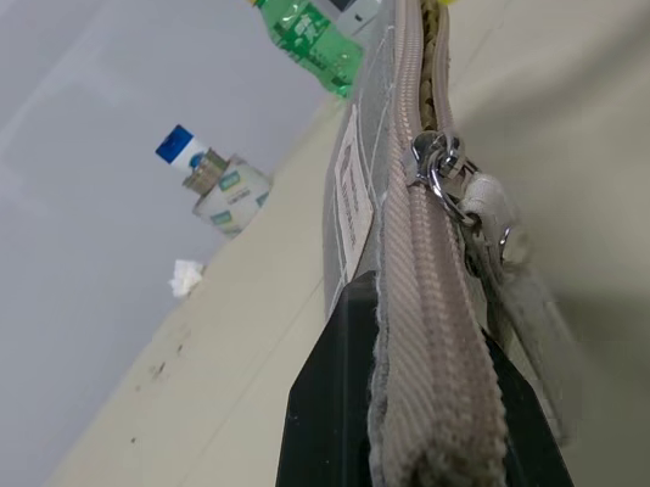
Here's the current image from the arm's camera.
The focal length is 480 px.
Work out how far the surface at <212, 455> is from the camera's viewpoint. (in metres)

0.280 m

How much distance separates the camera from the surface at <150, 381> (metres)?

0.500 m

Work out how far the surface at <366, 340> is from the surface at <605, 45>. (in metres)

0.184 m

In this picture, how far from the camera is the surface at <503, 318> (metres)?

0.080 m

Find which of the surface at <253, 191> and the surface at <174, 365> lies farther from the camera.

the surface at <253, 191>

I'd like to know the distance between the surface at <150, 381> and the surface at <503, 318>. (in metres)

0.487 m

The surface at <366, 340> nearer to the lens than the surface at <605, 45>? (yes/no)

yes

